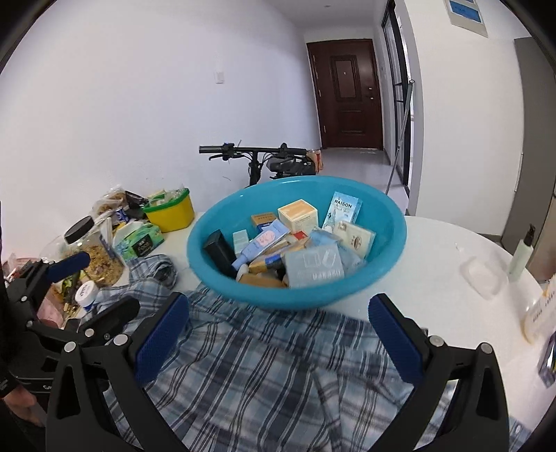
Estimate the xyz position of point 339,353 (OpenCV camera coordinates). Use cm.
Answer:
(7.6, 14.7, 22.3)

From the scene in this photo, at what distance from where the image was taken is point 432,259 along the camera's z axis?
31.8 centimetres

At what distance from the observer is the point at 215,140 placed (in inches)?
46.65

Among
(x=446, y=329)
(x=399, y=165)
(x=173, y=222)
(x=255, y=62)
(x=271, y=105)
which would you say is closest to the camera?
(x=446, y=329)

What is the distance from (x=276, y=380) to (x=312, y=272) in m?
0.138

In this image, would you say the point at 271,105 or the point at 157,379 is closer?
the point at 157,379

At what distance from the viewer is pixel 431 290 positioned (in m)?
0.268

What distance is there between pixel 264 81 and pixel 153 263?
192.2cm

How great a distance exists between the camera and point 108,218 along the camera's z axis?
52.5cm

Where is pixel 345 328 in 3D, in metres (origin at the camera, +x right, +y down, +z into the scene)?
(0.091, 0.126, 0.252)

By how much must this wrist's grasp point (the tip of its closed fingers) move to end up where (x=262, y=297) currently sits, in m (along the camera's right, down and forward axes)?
(-0.016, 0.028, 0.077)

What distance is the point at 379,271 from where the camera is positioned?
0.209m

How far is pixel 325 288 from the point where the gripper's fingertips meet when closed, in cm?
8.8

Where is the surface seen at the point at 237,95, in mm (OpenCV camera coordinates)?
(-287, -991, 1300)

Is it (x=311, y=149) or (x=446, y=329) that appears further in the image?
(x=311, y=149)

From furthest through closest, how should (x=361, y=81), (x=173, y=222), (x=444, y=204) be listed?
(x=361, y=81) > (x=444, y=204) > (x=173, y=222)

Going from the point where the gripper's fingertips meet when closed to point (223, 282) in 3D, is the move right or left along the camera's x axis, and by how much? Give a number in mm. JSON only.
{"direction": "left", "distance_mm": 61}

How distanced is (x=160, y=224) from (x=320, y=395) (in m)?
0.562

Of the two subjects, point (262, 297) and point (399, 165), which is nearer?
point (262, 297)

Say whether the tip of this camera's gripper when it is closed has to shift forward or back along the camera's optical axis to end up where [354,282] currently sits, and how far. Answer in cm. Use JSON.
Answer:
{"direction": "forward", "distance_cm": 7.3}

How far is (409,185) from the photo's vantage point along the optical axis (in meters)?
2.100

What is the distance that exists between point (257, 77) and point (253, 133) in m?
0.561

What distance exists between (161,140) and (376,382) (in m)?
1.096

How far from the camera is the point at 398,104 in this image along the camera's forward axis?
6.736ft

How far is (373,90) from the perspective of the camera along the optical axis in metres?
2.872

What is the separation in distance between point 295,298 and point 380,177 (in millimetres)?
2836

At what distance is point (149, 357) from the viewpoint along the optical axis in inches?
2.41
